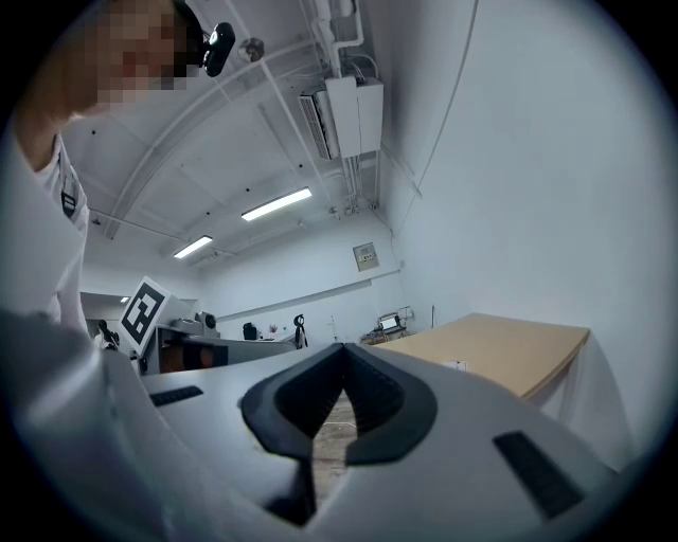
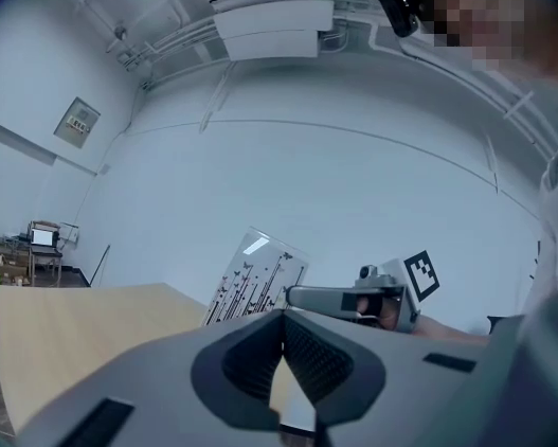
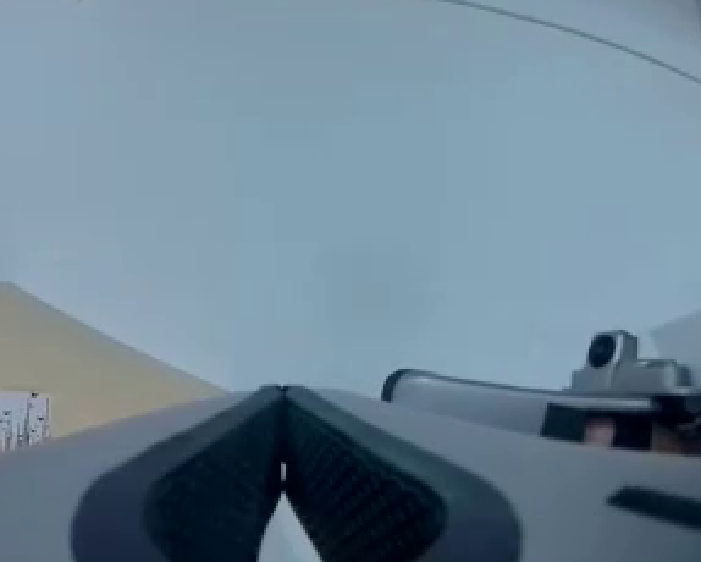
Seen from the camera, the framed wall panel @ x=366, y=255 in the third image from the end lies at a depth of 3.46 meters.
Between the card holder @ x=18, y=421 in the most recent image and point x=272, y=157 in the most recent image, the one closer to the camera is the card holder @ x=18, y=421 in the most recent image.
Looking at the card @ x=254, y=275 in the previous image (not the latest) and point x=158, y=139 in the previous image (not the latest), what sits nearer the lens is the card @ x=254, y=275 in the previous image (not the latest).
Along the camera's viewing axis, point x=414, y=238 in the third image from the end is 2.22 meters out.
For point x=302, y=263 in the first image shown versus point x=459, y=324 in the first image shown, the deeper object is point x=302, y=263 in the first image shown.
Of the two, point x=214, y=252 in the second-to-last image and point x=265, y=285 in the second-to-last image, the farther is point x=214, y=252 in the second-to-last image.
